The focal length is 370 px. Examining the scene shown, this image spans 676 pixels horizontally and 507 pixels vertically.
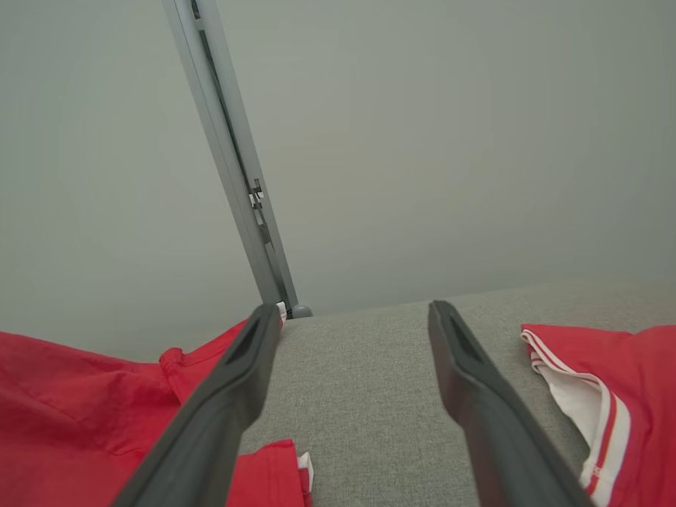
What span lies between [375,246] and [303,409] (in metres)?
0.441

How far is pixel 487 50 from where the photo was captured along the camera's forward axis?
1.825 feet

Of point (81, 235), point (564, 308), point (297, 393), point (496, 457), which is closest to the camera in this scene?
point (496, 457)

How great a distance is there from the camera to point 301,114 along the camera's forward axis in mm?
621

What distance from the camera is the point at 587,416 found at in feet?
0.677

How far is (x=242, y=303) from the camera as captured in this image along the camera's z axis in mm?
749

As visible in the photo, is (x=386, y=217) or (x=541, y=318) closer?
(x=541, y=318)

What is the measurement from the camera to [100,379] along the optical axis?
0.274 meters

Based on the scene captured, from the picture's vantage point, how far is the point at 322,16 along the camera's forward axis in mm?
569

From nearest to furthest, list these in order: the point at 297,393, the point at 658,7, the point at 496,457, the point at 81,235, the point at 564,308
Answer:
the point at 496,457
the point at 297,393
the point at 564,308
the point at 658,7
the point at 81,235

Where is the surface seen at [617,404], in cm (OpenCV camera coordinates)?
(15.2, 8.2, 18.8)

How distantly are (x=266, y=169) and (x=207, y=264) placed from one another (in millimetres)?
222

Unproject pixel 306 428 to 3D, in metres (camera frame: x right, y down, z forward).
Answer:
(-0.023, 0.127, 0.259)

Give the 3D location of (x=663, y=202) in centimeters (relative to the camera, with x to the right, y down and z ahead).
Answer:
(54.4, -8.7, 59.5)

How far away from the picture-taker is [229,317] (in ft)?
2.510

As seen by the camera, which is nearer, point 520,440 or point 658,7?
point 520,440

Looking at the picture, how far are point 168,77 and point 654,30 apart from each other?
0.730 m

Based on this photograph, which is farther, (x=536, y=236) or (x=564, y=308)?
(x=536, y=236)

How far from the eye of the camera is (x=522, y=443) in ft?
0.198

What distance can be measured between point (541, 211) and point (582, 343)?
0.424 metres

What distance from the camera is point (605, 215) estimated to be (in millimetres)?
615

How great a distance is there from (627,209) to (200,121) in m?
0.730

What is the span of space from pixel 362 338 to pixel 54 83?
0.670m
